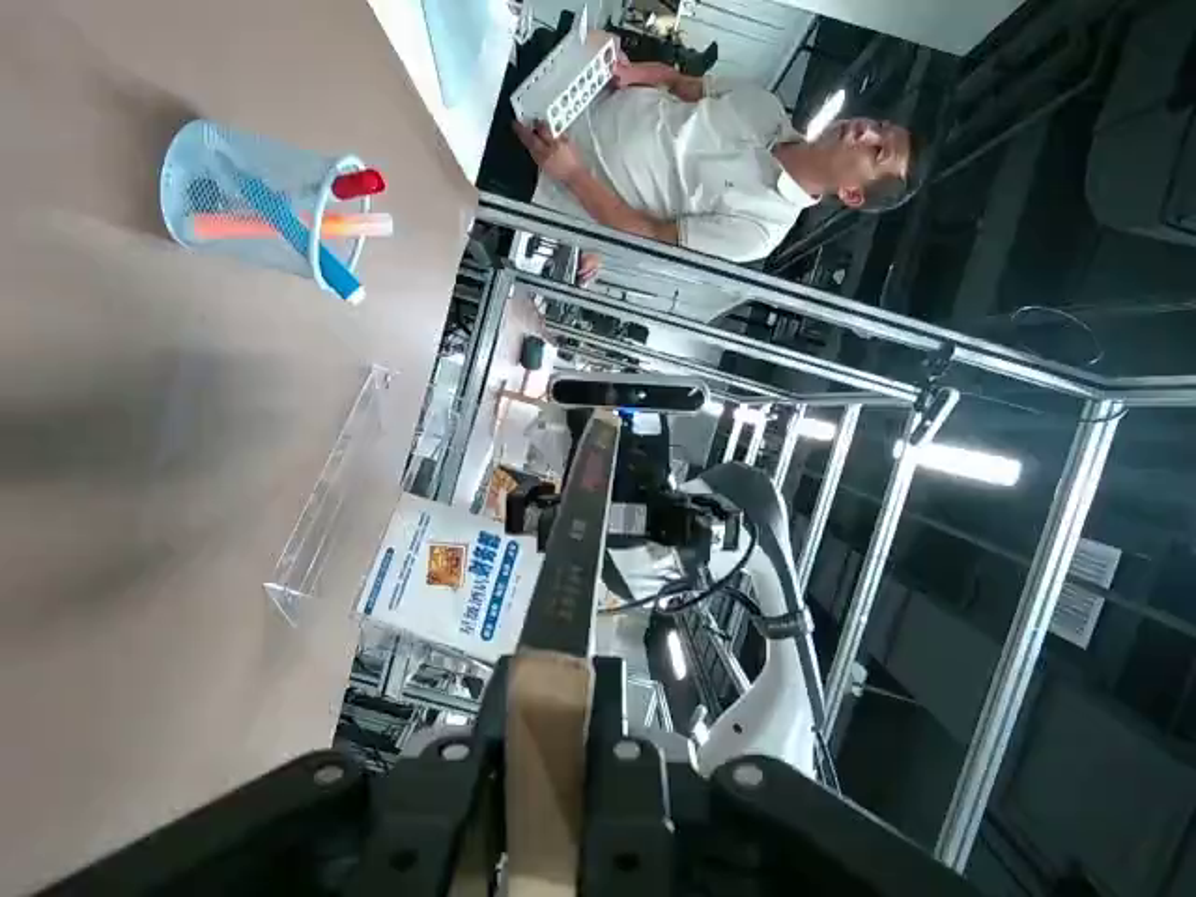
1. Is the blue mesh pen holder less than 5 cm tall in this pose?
no
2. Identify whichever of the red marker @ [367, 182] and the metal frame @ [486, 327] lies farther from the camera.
metal frame
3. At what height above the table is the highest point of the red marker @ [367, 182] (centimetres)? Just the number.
12.7
